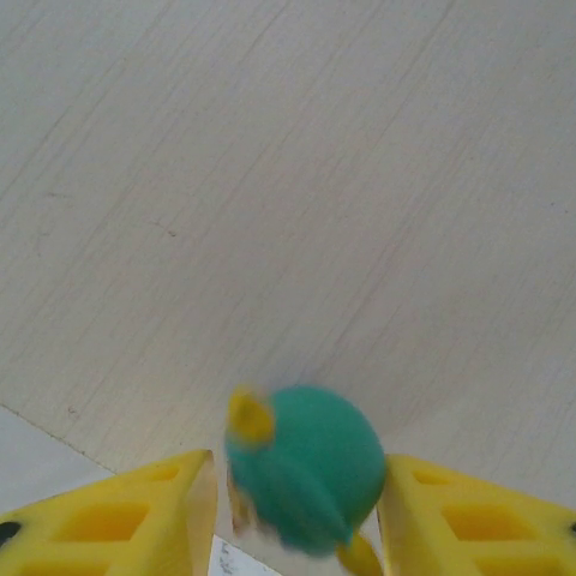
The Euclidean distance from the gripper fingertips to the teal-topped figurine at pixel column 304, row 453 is 15 mm.
